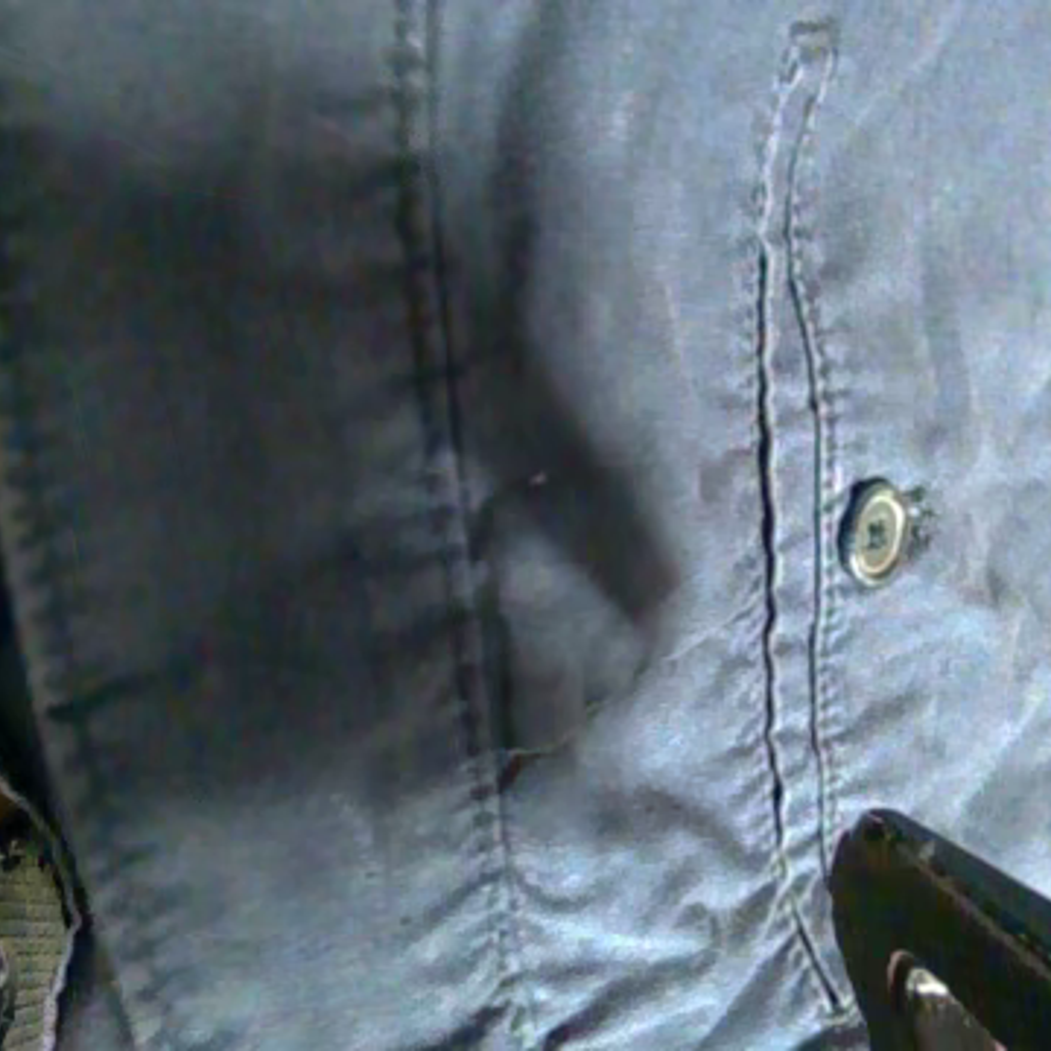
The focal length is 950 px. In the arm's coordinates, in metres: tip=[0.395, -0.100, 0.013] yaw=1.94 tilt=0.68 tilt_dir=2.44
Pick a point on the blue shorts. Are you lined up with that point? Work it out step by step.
Blue shorts: pixel (538, 439)
Going straight down, the gripper lands at: (422, 847)
Error right in the image ≈ 0.013 m
Error up in the image ≈ 0.042 m
Image right, in the arm's axes = (cos(yaw), sin(yaw)) = (cos(1.94), sin(1.94)) = (-0.361, 0.933)
Image up, in the arm's axes = (-sin(yaw), cos(yaw)) = (-0.933, -0.361)
Move = error right × image right + error up × image up = 0.013 × (-0.361, 0.933) + 0.042 × (-0.933, -0.361) = (-0.044, -0.003) m
New position = tip + move = (0.395, -0.100) + (-0.044, -0.003) = (0.351, -0.103) m
Distance to move = √((-0.044)² + (-0.003)²) = 0.044 m
Lined up (within 0.02 m)? 0.044 ≥ 0.02, so no
